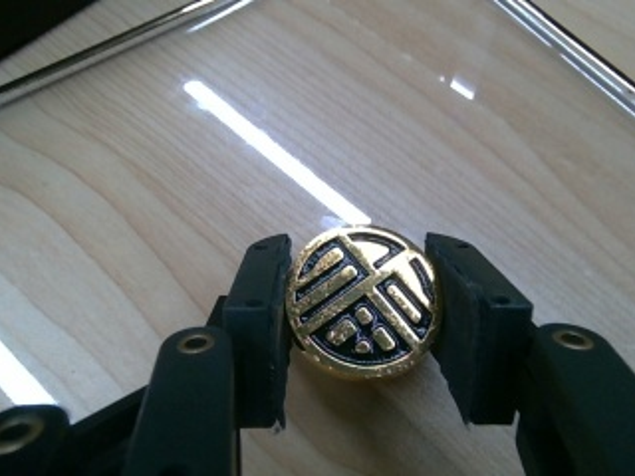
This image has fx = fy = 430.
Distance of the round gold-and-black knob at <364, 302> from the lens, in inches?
About 3.3 inches from the camera.

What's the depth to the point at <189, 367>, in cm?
6.1 centimeters, roughly.

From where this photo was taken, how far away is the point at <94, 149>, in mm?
The camera is 135 millimeters from the point at <94, 149>.

